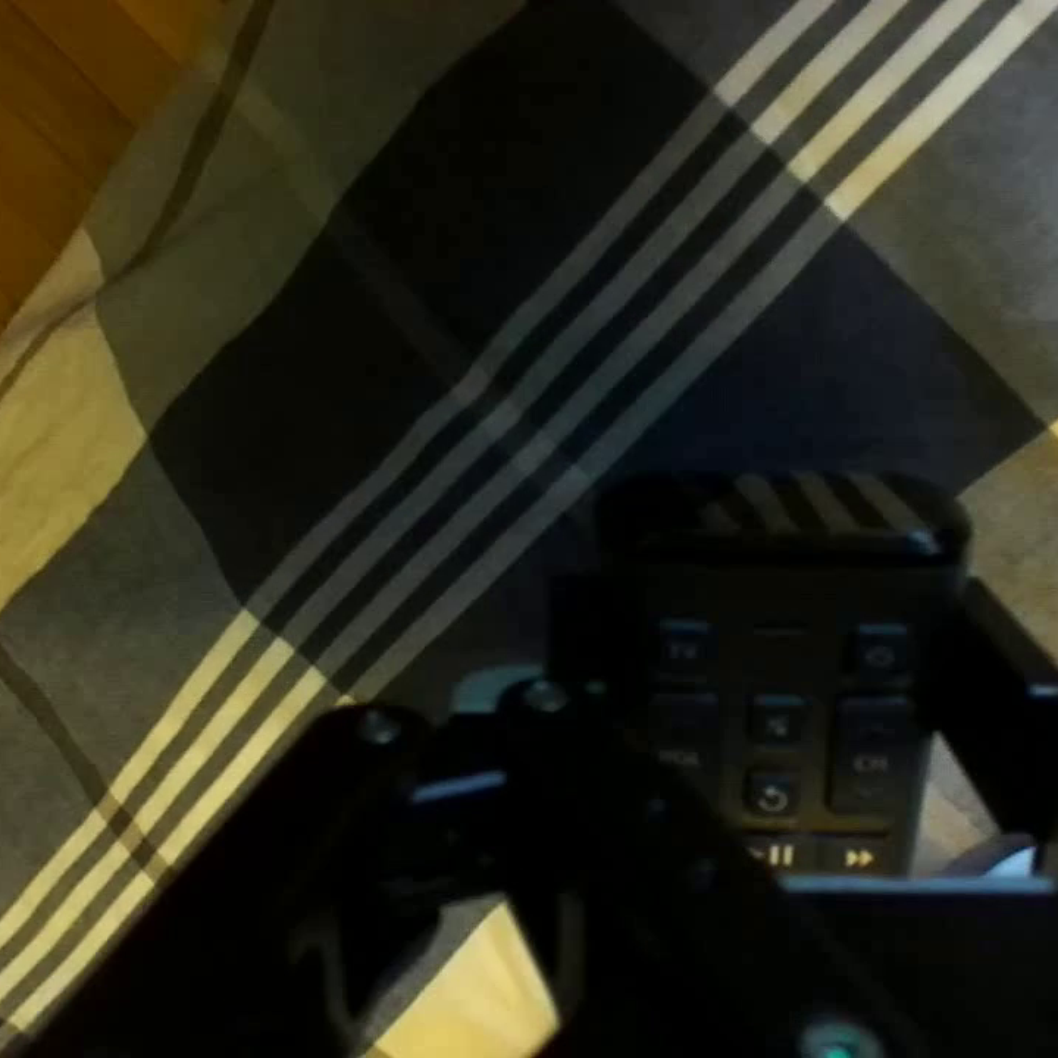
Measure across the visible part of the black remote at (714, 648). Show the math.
Actual span ≈ 5.0 cm
Edges: (555, 617), (917, 689)
Apparent span = √((917 - 555)² + (689 - 617)²) = 369 px
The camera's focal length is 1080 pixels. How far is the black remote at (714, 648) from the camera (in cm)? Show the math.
Distance = focal length × actual span / apparent span = 1080 × 5.0 / 369 = 14.6 cm
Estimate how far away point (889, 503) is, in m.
0.15
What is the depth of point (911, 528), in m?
0.14
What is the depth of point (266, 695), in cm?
27.0
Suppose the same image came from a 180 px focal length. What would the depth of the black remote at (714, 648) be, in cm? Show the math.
Distance = focal length × actual span / apparent span = 180 × 5.0 / 369 = 2.4 cm
